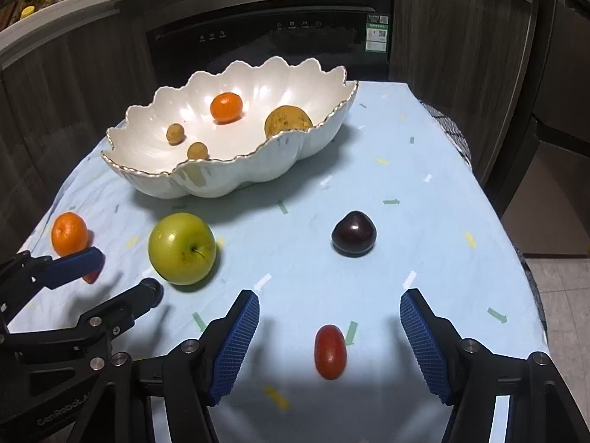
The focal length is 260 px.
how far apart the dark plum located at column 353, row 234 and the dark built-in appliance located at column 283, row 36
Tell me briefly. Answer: They're about 0.497 meters apart.
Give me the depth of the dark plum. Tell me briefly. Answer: Around 0.168 meters.
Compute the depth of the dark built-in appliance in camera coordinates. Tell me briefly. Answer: Roughly 0.444 meters.
